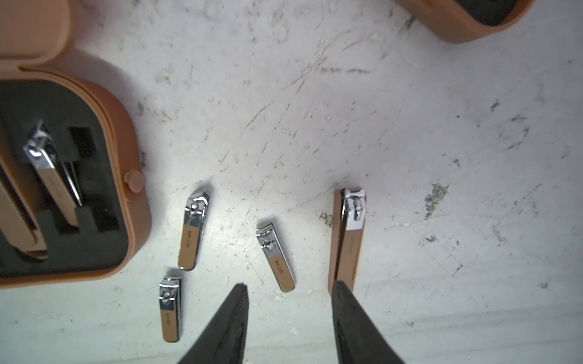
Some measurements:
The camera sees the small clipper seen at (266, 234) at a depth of 14 cm.
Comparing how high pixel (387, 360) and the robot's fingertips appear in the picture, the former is lower.
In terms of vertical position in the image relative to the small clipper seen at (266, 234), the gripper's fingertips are further down.
